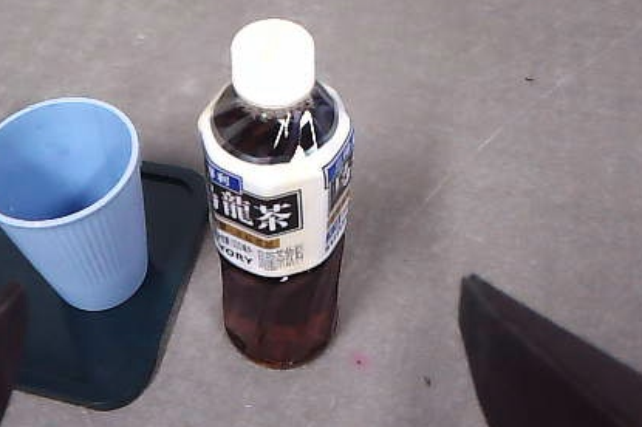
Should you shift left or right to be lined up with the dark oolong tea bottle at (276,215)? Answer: right
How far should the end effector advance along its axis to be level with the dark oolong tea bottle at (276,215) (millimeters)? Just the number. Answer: 139
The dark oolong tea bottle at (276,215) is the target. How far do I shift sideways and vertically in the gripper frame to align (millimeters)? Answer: right: 12, down: 57
